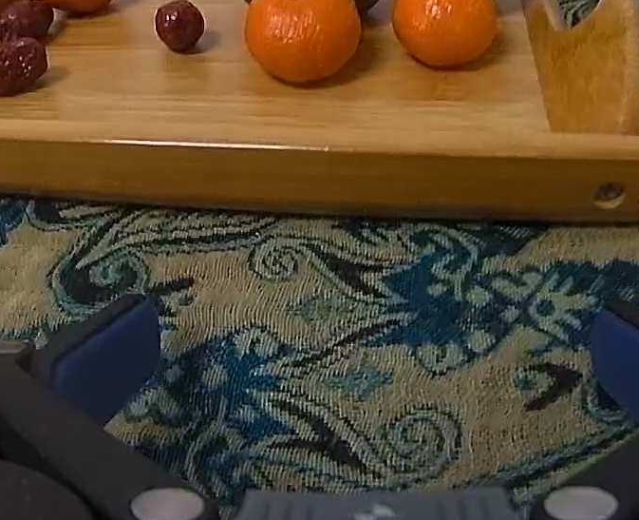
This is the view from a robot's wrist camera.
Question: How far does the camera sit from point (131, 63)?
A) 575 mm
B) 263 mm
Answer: B

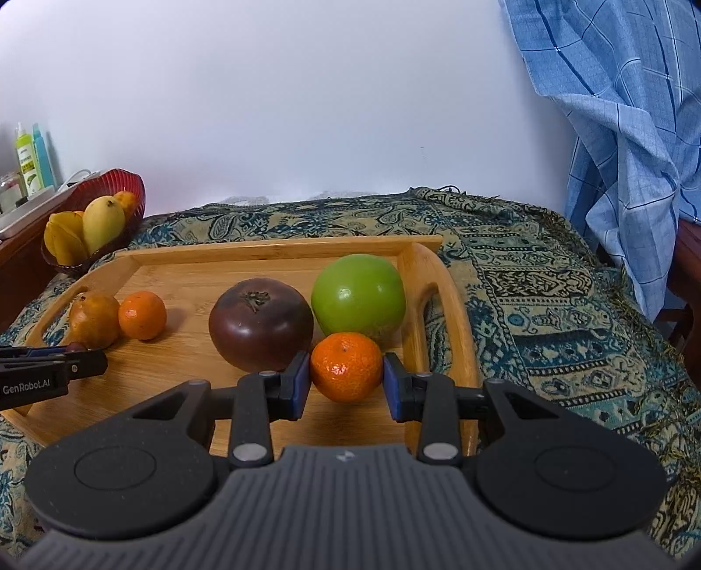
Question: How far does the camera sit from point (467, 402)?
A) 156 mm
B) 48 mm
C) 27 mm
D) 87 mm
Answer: D

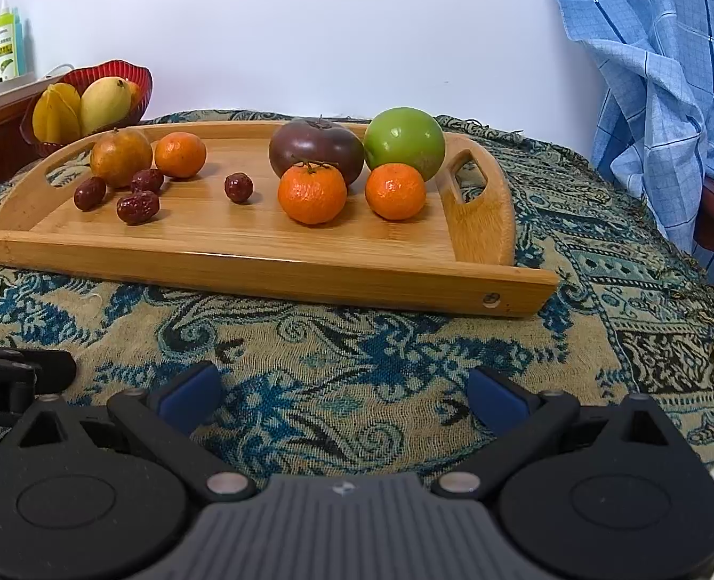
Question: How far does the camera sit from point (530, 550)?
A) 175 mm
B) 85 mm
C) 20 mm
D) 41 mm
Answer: D

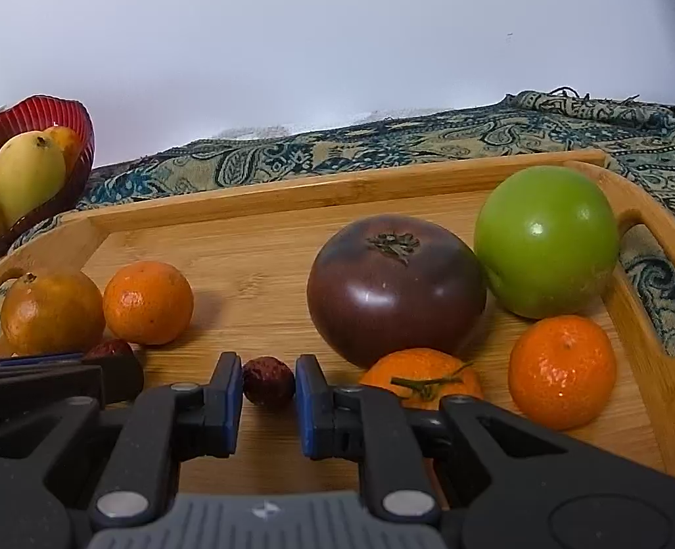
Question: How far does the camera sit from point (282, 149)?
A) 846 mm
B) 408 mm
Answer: B

